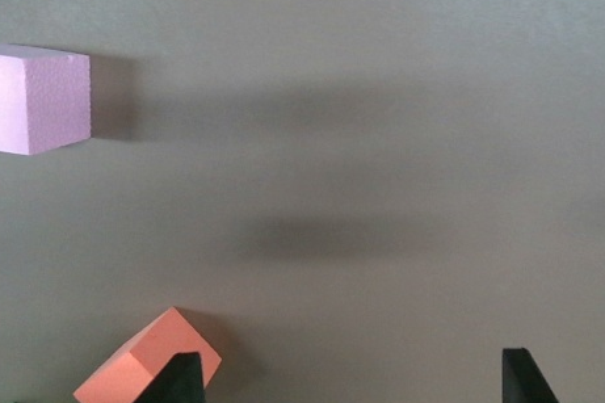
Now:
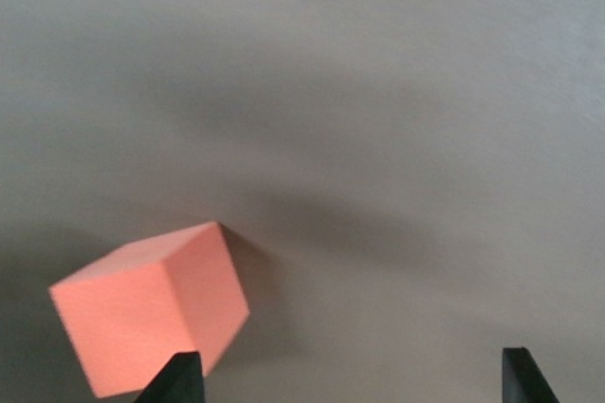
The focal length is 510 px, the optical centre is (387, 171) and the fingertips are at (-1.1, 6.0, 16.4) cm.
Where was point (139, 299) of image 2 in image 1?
[126, 380]
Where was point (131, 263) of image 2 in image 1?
[115, 358]
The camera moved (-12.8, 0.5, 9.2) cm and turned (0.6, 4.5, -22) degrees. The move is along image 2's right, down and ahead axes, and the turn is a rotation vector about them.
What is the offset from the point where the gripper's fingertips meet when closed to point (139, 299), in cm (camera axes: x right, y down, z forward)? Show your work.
Same point in image 1: (126, 380)
Lens distortion: small
Without the rotation = (126, 380) rotated by (-0.6, -4.5, 22) degrees = (8, 270)
Shift in x = 8 - 139 = -131 px
Pixels from centre = 8 - 387 = -379 px
Depth = (focal length * move right - pixels from centre * move ahead) / shift = (510 * (-12.8) - (-379) * 9.2) / (-131) = (-6528 - (-3486.8)) / (-131) = -3041.2 / (-131) = 23.2 cm
Right of the camera = (x - centre x) * depth / focal length = (139 - 387) * 23.2 / 510 = -11.3 cm
Down from the camera = (y - centre y) * depth / focal length = (299 - 171) * 23.2 / 510 = 5.8 cm
From the fingertips = (right, down, depth) - fingertips = (-11.3, 5.8, 23.2) - (-1.1, 6.0, 16.4) = (-10.2, -0.2, 6.8) cm
Is that point where the fingertips would close? no
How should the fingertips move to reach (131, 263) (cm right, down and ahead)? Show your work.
Same point in image 1: (115, 358)
Lens distortion: small
Without the rotation = (115, 358) rotated by (-0.6, -4.5, 22) degrees = (6, 244)
Shift in x = 6 - 131 = -125 px
Pixels from centre = 6 - 387 = -381 px
Depth = (focal length * move right - pixels from centre * move ahead) / shift = (510 * (-12.8) - (-381) * 9.2) / (-125) = (-6528 - (-3505.2)) / (-125) = -3022.8 / (-125) = 24.2 cm
Right of the camera ≈ -12.3 cm
Down from the camera ≈ 4.4 cm
From the fingertips = (right, down, depth) - fingertips = (-12.3, 4.4, 24.2) - (-1.1, 6.0, 16.4) = (-11.2, -1.6, 7.8) cm
Is that point where the fingertips would close? no
